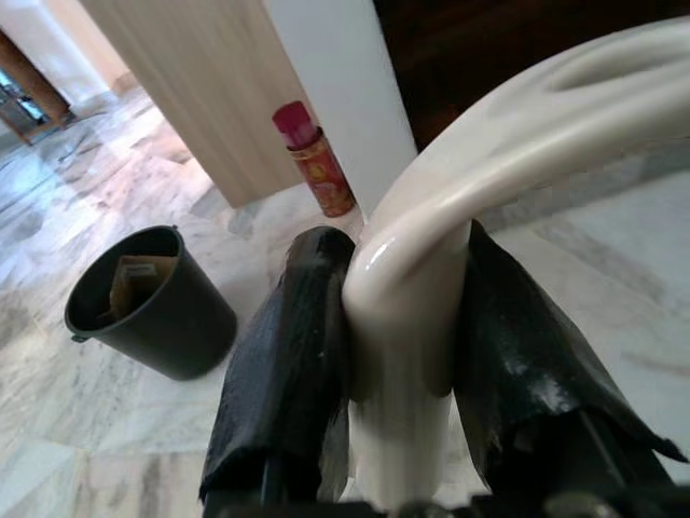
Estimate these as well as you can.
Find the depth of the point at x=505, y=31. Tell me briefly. Around 0.849 m.
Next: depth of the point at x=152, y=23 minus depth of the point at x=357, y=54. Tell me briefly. Around 0.315 m deeper.
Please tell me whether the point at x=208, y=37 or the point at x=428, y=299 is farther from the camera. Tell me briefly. The point at x=208, y=37 is the more distant one.
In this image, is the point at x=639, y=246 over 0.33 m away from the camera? yes
